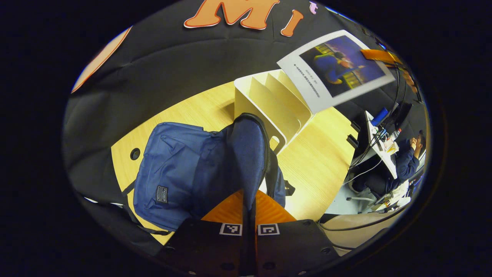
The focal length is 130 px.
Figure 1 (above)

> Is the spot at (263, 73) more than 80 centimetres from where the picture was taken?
nope
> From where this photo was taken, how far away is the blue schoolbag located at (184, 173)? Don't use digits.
twenty-seven centimetres
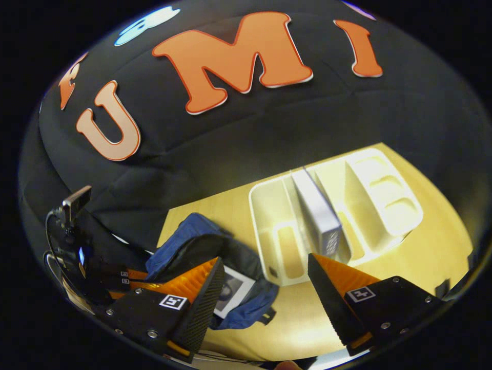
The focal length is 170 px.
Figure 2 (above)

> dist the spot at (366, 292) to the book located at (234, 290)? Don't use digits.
thirty-six centimetres
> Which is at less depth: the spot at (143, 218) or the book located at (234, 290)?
the book located at (234, 290)
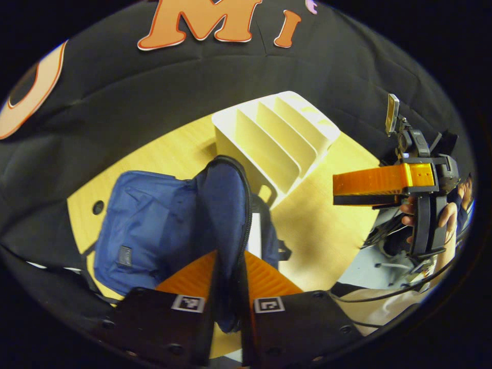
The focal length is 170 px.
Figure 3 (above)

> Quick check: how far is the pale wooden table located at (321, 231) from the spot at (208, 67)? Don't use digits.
sixty-seven centimetres
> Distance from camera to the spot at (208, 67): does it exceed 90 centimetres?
nope
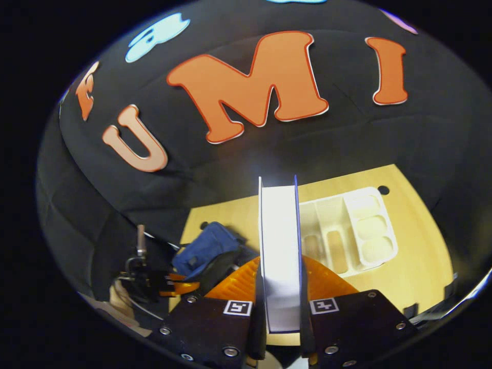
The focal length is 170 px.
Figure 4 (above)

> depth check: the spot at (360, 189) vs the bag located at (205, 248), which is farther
the bag located at (205, 248)
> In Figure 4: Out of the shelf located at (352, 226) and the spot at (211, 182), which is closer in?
the shelf located at (352, 226)
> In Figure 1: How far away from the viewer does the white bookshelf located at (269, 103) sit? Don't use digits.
thirty-eight centimetres
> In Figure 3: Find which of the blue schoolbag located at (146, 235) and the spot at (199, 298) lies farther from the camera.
the blue schoolbag located at (146, 235)
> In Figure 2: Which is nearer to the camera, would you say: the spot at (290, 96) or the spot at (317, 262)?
the spot at (317, 262)
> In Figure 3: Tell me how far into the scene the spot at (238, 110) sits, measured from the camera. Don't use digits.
thirty-eight centimetres
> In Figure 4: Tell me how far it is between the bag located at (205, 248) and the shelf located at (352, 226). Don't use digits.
forty-nine centimetres
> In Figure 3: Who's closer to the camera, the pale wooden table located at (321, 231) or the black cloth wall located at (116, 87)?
the black cloth wall
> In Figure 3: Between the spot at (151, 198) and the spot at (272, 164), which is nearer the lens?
the spot at (151, 198)
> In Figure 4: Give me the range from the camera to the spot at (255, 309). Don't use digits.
six centimetres
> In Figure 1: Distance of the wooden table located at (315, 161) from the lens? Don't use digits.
forty-two centimetres
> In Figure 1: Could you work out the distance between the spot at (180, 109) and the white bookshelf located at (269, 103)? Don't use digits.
thirty-eight centimetres
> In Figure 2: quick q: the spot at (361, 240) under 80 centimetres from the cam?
yep
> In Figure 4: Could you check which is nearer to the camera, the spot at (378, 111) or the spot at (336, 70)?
the spot at (336, 70)
